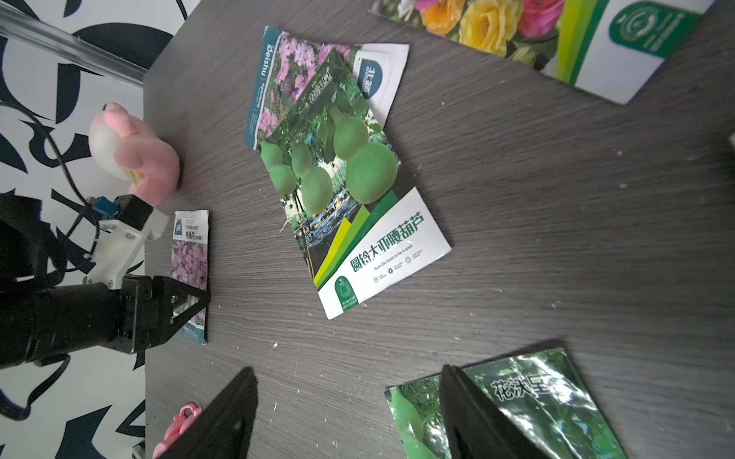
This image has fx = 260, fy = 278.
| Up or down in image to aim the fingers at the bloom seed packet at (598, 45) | up |
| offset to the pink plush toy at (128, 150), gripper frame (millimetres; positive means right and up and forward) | (-303, +26, +286) |
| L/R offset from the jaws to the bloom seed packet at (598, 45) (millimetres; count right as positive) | +110 |
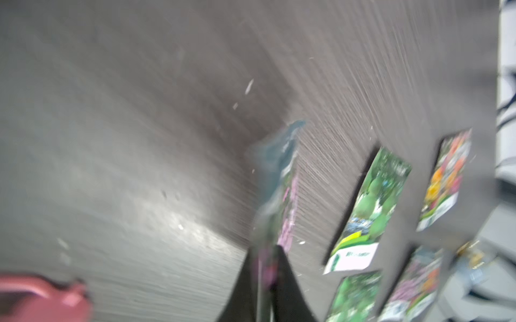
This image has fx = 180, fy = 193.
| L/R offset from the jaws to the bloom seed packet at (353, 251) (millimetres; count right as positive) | +131 |
